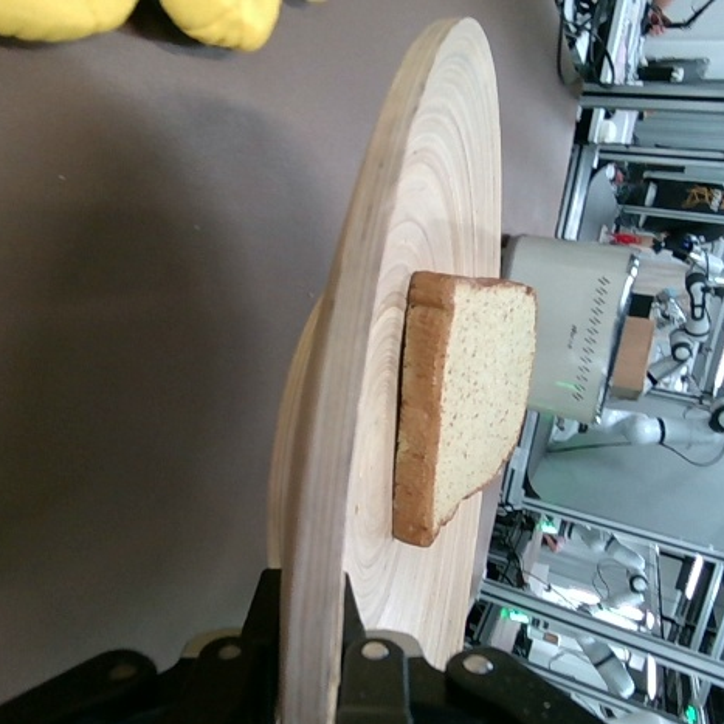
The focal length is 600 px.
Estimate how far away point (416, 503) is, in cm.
22.7
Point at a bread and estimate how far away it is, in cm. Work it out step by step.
Position in the image: (470, 326)
Edge pixels: (453, 515), (475, 280)
Apparent size = sqrt((475 - 453)^2 + (515 - 280)^2) = 236 px
Actual size: about 9.7 cm
Distance = focal length * actual size / apparent size = 600 * 9.7 / 236 = 24.7 cm
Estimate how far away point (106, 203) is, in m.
0.214
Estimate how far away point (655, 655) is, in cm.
135.4
